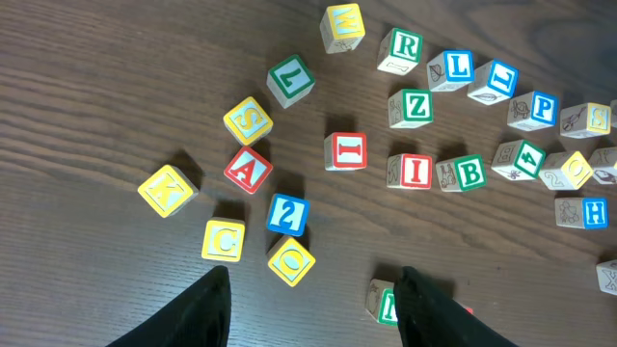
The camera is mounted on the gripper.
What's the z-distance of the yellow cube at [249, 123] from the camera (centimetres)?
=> 25.3 centimetres.
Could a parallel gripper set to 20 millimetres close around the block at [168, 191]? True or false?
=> False.
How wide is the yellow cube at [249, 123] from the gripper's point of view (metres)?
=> 0.031 metres.
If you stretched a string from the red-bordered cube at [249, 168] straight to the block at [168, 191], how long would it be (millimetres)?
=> 63 millimetres.
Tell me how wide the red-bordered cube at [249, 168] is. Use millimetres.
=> 30 millimetres.
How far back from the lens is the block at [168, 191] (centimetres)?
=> 23.8 centimetres.
